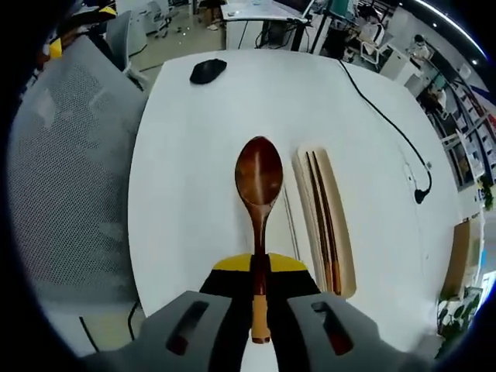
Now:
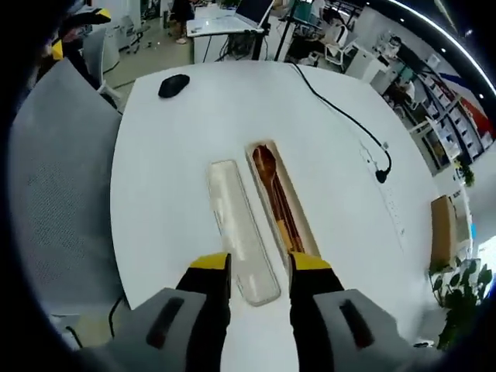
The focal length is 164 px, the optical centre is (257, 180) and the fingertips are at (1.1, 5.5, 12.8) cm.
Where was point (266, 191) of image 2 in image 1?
[313, 199]
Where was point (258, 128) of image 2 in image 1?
[300, 127]
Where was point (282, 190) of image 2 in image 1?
[326, 197]
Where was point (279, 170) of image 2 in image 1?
[325, 177]
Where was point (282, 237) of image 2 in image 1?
[320, 250]
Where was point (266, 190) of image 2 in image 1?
[313, 197]
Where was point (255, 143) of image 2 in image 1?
[305, 147]
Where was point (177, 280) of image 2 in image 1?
[199, 283]
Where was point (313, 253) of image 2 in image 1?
[347, 272]
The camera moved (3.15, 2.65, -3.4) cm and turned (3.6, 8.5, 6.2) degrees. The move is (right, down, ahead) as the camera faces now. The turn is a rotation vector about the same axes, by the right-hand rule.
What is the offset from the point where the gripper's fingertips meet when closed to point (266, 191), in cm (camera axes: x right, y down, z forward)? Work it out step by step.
Match in image 1: (313, 199)
Lens distortion: small
Without the rotation = (313, 199) rotated by (-3.6, -8.5, -6.2) degrees = (290, 204)
Shift in x = 290 - 266 = 24 px
Pixels from centre = 290 - 257 = 33 px
Depth = (focal length * move right - pixels from centre * move ahead) / shift = (164 * 3.15 - 33 * (-3.4)) / 24 = (516.6 - (-112.2)) / 24 = 628.8 / 24 = 26.2 cm
Right of the camera ~ 1.6 cm
Down from the camera ~ 1.8 cm
From the fingertips = (right, down, depth) - fingertips = (1.6, 1.8, 26.2) - (1.1, 5.5, 12.8) = (0.5, -3.7, 13.4) cm
Would the fingertips close on that exact spot? no
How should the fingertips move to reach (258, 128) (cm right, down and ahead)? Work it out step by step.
Match in image 1: (300, 127)
Lens distortion: too large to triangulate
Depth by eye ~ 33.3 cm
Right of the camera ~ 0.3 cm
Down from the camera ~ -10.9 cm
From the fingertips = (right, down, depth) - fingertips = (0.3, -10.9, 33.3) - (1.1, 5.5, 12.8) = (-0.8, -16.4, 20.5) cm
Would the fingertips close on that exact spot? no
